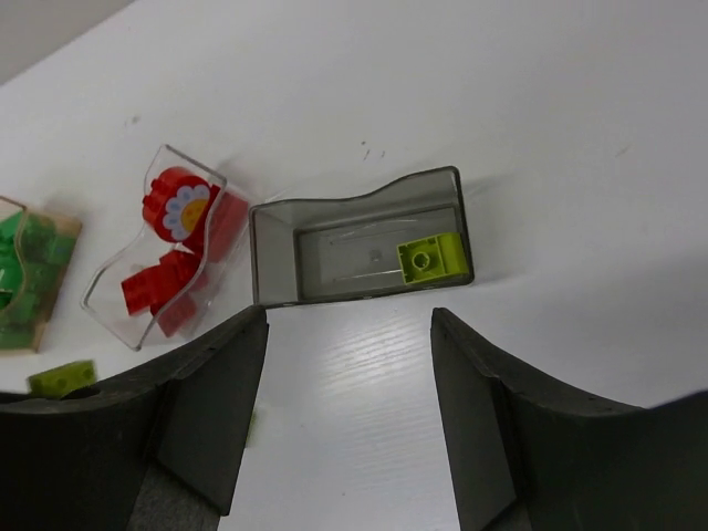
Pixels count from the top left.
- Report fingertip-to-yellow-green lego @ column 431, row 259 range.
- approximately 19.2 centimeters
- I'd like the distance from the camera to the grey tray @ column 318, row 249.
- approximately 38.0 centimeters
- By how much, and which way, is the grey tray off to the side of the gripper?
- left by 3.5 centimeters
